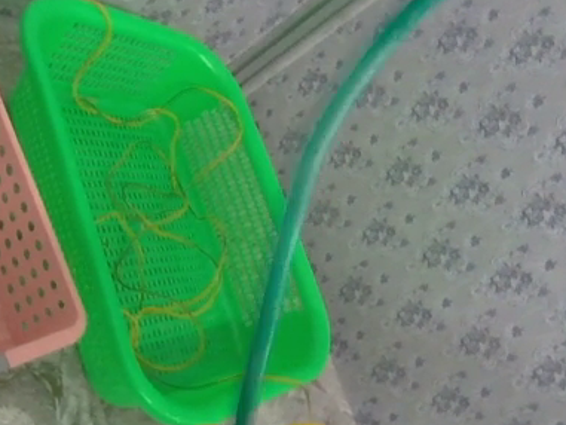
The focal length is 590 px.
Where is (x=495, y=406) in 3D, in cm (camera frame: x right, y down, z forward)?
(25.4, 23.3, 70.3)

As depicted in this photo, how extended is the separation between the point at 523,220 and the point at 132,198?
441 mm

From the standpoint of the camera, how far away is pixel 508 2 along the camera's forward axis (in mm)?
692

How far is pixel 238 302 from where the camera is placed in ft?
2.039

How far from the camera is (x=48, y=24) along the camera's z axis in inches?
18.77

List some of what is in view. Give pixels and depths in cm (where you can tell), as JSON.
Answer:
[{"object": "green basket", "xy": [49, 101], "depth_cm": 42.7}, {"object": "green cable", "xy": [278, 266]}, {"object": "yellow cable", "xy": [153, 222]}]

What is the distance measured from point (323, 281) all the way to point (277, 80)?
0.988 ft

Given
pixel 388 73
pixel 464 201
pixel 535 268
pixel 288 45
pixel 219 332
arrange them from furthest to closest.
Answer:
pixel 288 45, pixel 388 73, pixel 464 201, pixel 535 268, pixel 219 332

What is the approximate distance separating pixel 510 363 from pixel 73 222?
0.534 m

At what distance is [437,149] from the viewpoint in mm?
740

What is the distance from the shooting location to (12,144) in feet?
1.316

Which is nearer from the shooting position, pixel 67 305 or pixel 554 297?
pixel 67 305

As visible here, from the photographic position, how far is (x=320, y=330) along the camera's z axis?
0.579 meters

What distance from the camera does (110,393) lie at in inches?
17.47

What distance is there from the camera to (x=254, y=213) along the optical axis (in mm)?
621

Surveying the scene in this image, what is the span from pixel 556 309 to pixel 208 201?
40.9 cm

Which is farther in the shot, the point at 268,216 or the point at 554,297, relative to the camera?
the point at 554,297

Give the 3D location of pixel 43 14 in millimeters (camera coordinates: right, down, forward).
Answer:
(-194, -160, 465)
